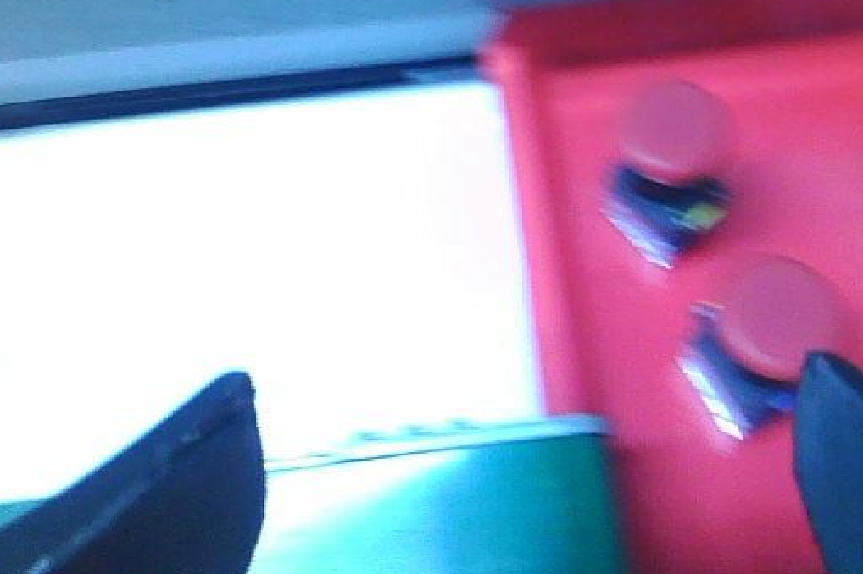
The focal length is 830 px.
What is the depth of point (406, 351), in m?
0.333
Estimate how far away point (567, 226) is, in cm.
34.7
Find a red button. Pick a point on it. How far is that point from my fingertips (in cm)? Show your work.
Where the fingertips would meet: at (538, 425), depth ≈ 11.7 cm
Red button: at (782, 315), depth ≈ 25.2 cm
Forward = object depth − fingertip depth = 25.2 − 11.7 = 13.5 cm
Right of the fingertips ≈ 7.5 cm
Down from the fingertips ≈ 0.3 cm
Straight-line distance = √(forward² + right² + down²) = √(13.5² + 7.5² + 0.3²) = 15.4 cm
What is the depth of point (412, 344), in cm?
33.4
